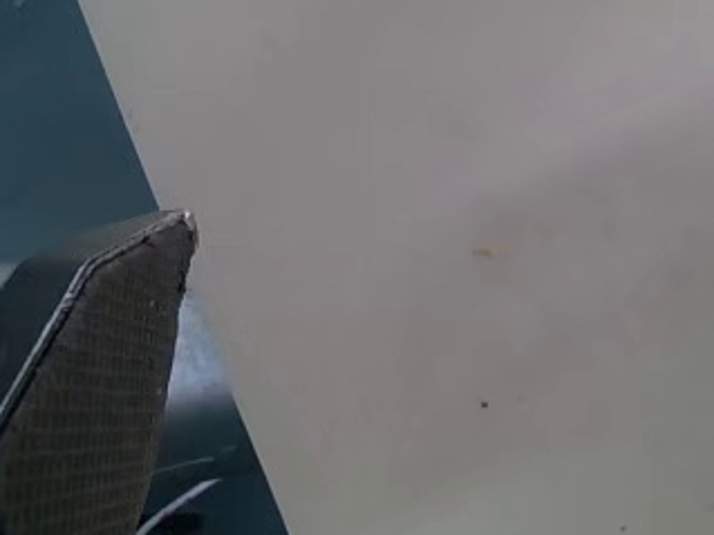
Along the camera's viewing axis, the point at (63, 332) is 7.2 cm out.
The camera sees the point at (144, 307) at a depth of 8.7 cm.
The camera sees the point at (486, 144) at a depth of 25.1 cm.
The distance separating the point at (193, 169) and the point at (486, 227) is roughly 9.7 cm.
